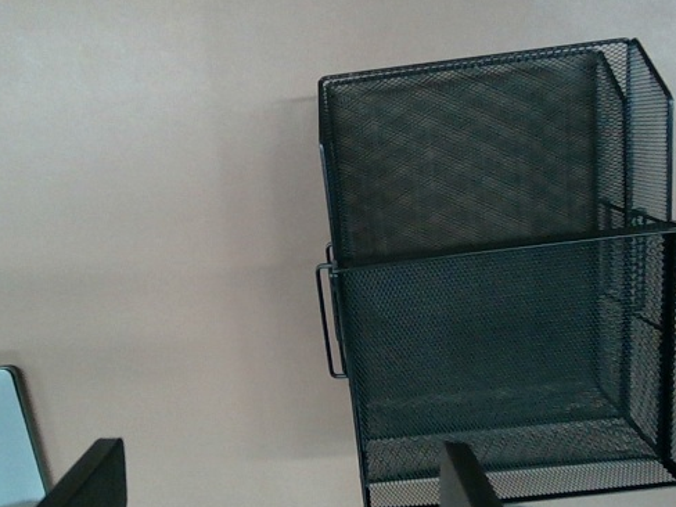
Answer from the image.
Tell me if the spot at (x=388, y=79) is nearer to the camera than 33 cm. Write 1 for yes and 0 for no.
0
Find the difference in distance from the camera, the spot at (x=504, y=309) versus the spot at (x=590, y=463). Answer in cm. Roughly is fine. Answer in a sentence.
The front-to-back separation from the spot at (x=590, y=463) back to the spot at (x=504, y=309) is 10 cm.
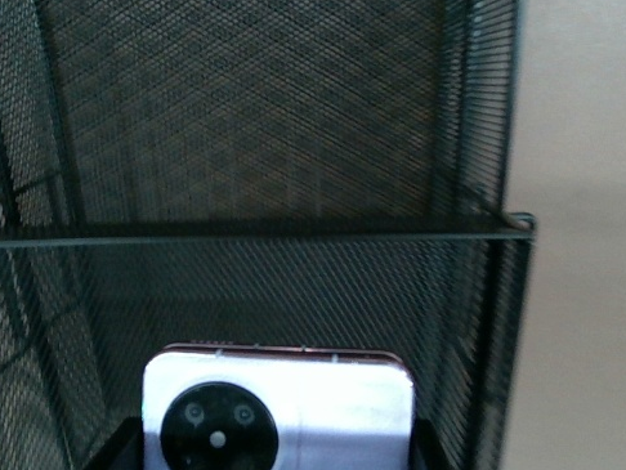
Tell me if the spot at (x=615, y=30) is nearer to the camera than 20 cm. Write 1 for yes and 0 for no.
0
Find the difference in distance from the camera, the spot at (x=233, y=146) versus the spot at (x=473, y=291). Answer in cm. Roughly is fine. Answer in a sentence.
The front-to-back separation from the spot at (x=473, y=291) back to the spot at (x=233, y=146) is 9 cm.
